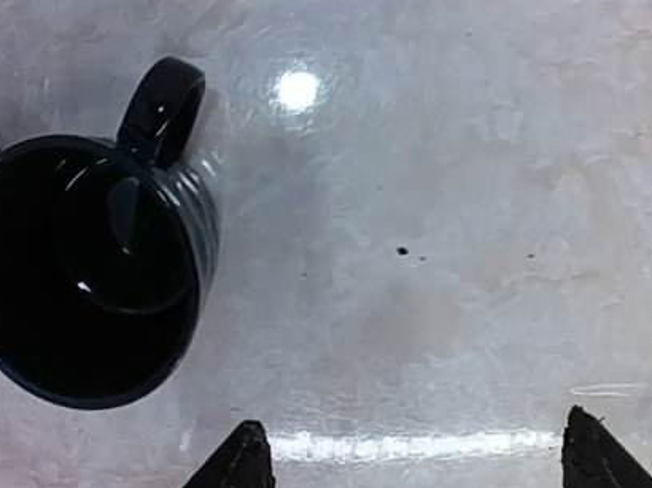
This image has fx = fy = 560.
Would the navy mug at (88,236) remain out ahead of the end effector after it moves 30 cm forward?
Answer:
No
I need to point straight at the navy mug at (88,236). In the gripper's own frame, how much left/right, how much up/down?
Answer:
Left by 14.4 cm, then down by 3.8 cm
